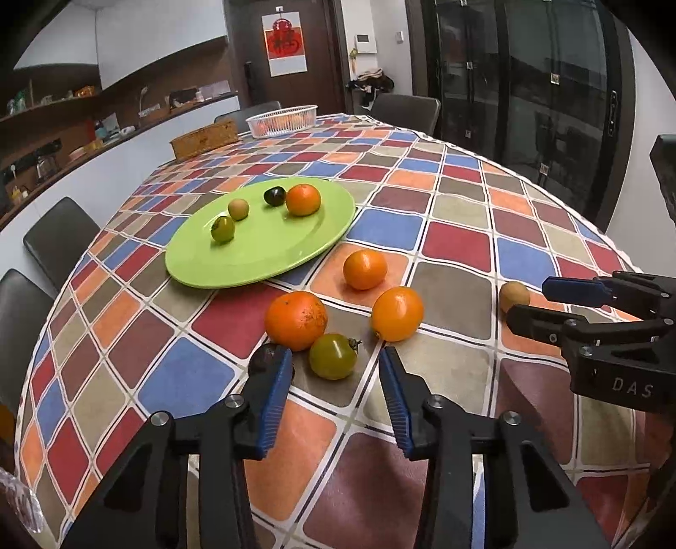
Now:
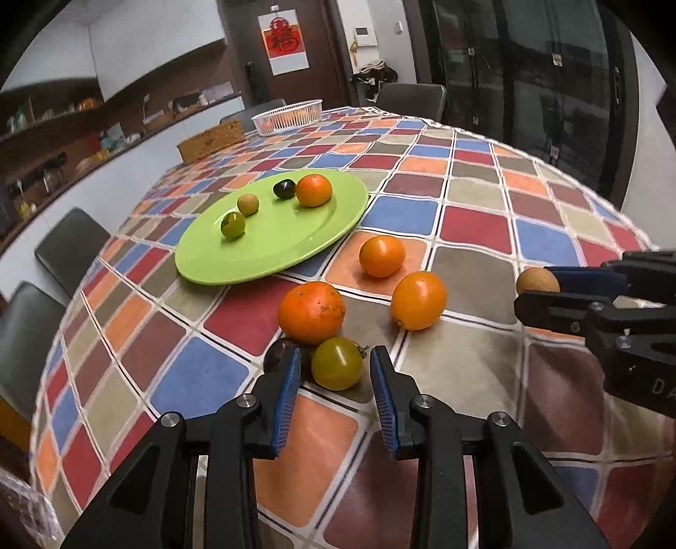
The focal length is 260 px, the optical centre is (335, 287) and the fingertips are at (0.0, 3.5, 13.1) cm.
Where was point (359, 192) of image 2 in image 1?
[347, 204]
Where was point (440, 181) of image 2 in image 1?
[427, 197]
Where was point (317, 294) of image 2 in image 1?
[302, 304]
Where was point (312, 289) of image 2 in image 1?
[298, 298]
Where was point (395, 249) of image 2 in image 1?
[378, 264]
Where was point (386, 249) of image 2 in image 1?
[370, 263]
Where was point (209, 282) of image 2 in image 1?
[198, 285]
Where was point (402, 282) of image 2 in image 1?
[382, 296]
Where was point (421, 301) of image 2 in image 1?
[399, 315]
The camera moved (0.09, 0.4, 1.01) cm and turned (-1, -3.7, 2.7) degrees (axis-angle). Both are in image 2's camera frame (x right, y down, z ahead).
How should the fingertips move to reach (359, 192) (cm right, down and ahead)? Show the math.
Same point in image 1: (347, 204)
Lens distortion: small
With the camera's turn undone = (347, 204) rotated by (1, 3.7, -2.7) degrees = (360, 198)
Disparity in y = 198 − 192 = 6 px, too small to triangulate
Depth by eye ≈ 25.3 cm
Right of the camera ≈ 2.5 cm
Down from the camera ≈ -9.6 cm
Offset = (right, down, depth) − fingertips = (2.5, -9.6, 25.3) − (0.0, 3.5, 13.1) = (2.5, -13.1, 12.2) cm
If I closed now, would that point be between the fingertips? no
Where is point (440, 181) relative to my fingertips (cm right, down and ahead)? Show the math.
Same point in image 1: (427, 197)
Lens distortion: too large to triangulate
Depth by eye ≈ 28.9 cm
Right of the camera ≈ 13.3 cm
Down from the camera ≈ -13.2 cm
Offset = (right, down, depth) − fingertips = (13.3, -13.2, 28.9) − (0.0, 3.5, 13.1) = (13.3, -16.7, 15.8) cm
If I closed now, would that point be between the fingertips? no
